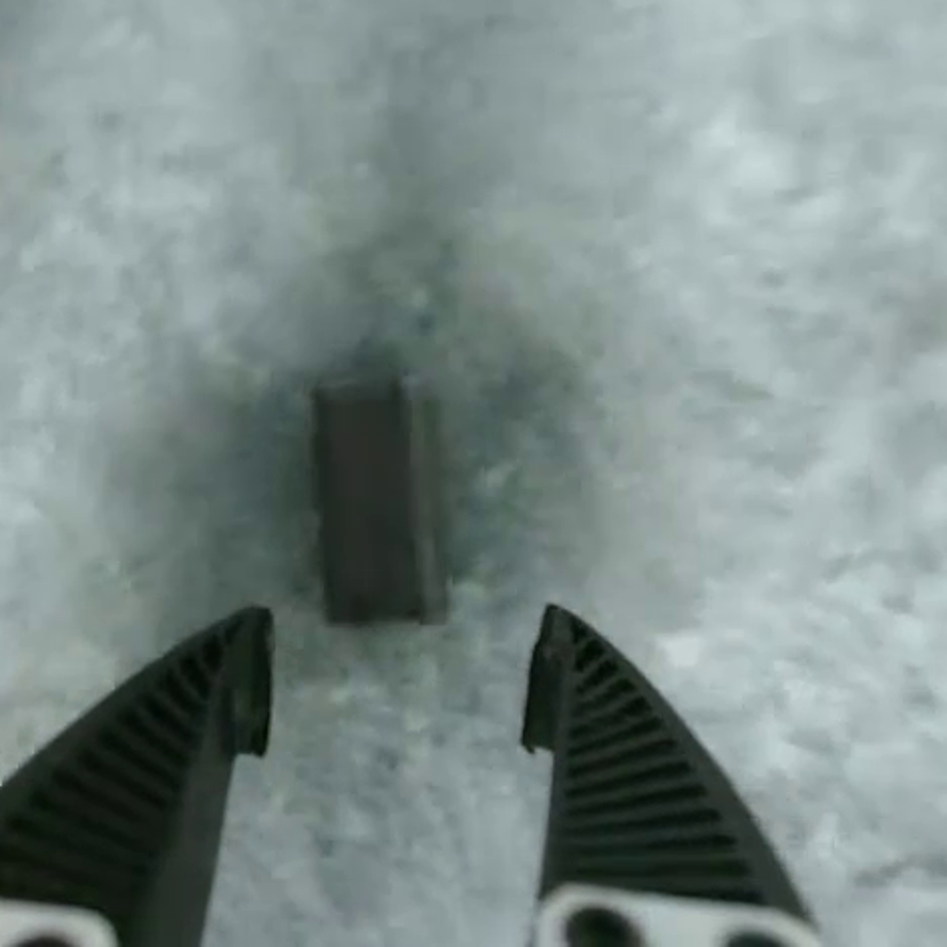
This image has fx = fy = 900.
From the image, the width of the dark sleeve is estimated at 1.9 centimeters.
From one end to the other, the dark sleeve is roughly 3.5 centimeters.
